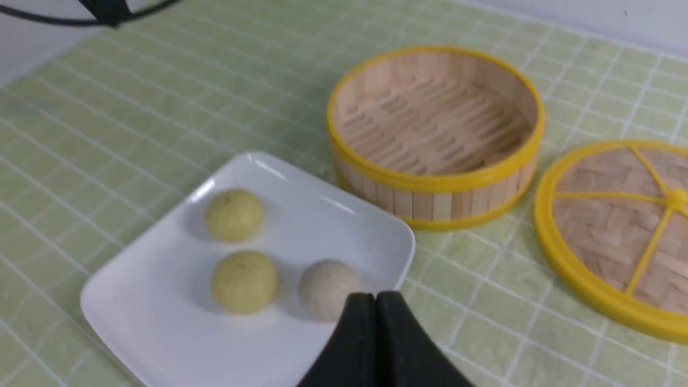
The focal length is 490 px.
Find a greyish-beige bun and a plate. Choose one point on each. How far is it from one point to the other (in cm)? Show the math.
Greyish-beige bun: at (328, 287), depth: about 40.1 cm
Plate: at (160, 332), depth: about 42.5 cm
Difference across the image: about 15.2 cm
Depth difference = 42.5 - 40.1 = 2.4 cm
Straight-line distance = sqrt(difference across the image^2 + depth difference^2) = sqrt(15.2^2 + 2.4^2) = 15.4 cm
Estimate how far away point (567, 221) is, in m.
0.45
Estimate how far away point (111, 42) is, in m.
0.79
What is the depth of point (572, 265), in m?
0.42
